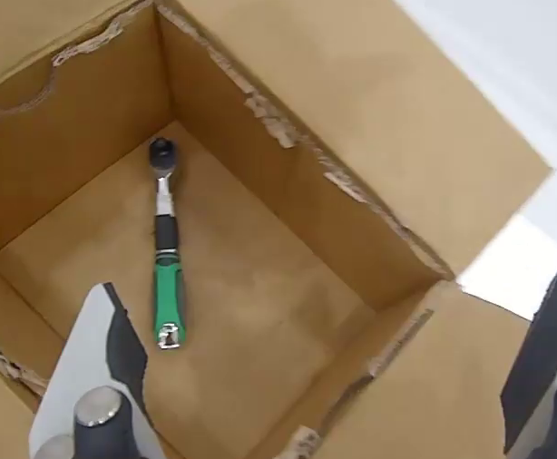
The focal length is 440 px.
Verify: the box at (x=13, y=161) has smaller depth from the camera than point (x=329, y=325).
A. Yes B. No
A
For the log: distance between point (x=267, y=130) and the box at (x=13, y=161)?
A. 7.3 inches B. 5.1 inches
A
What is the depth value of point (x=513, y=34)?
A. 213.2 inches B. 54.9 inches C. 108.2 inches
B
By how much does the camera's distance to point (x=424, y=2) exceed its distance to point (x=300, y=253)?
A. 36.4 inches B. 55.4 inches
A
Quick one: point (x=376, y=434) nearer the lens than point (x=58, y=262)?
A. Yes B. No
A
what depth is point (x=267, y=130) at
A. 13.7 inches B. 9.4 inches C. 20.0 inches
A
